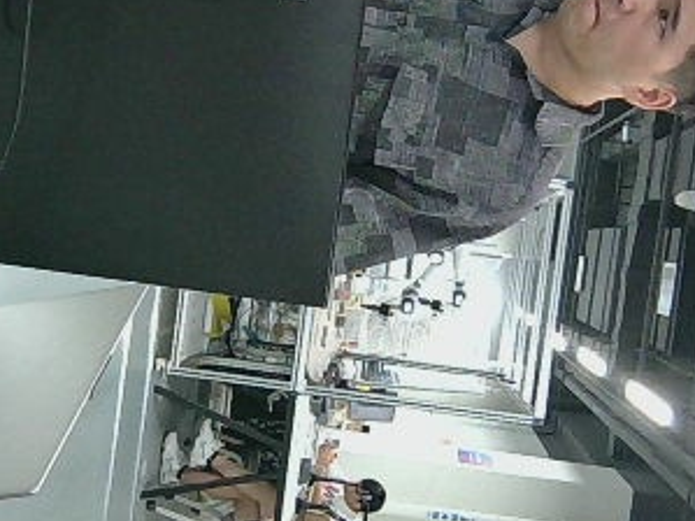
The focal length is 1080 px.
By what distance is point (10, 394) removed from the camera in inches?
34.63

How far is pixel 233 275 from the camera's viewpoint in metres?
0.796

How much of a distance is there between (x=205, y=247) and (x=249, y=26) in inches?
6.38

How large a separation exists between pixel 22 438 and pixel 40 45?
0.300m

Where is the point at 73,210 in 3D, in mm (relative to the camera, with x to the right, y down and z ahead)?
(-204, -37, 806)

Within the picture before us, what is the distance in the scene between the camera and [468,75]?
3.814ft

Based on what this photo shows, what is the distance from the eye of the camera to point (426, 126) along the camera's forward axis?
1.157 meters

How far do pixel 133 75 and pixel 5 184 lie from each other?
5.04 inches

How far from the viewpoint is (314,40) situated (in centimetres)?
77.9

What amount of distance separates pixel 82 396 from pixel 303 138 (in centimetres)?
27.9

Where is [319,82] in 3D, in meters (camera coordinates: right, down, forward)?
(-0.020, -0.127, 0.781)

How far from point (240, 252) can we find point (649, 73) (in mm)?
521

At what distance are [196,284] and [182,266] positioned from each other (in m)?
0.017

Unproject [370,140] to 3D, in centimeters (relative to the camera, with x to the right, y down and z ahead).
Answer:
(2.5, -12.8, 116.2)

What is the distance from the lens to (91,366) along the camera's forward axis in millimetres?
892

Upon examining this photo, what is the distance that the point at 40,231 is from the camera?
0.811 metres

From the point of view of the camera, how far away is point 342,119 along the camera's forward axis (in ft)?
2.569

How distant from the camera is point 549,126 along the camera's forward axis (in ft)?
3.888
